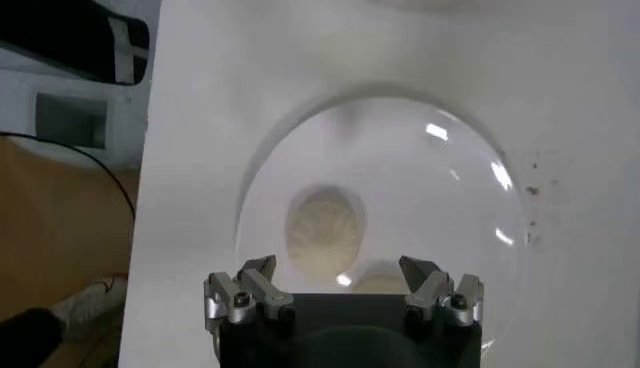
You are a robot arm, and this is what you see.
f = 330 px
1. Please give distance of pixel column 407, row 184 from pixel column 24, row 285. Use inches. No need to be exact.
47 in
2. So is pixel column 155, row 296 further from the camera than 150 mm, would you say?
Yes
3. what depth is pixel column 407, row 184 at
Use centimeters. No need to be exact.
37 cm
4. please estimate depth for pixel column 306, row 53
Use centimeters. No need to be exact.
36 cm
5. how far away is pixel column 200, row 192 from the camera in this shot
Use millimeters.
352 mm
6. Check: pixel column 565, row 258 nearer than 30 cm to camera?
No
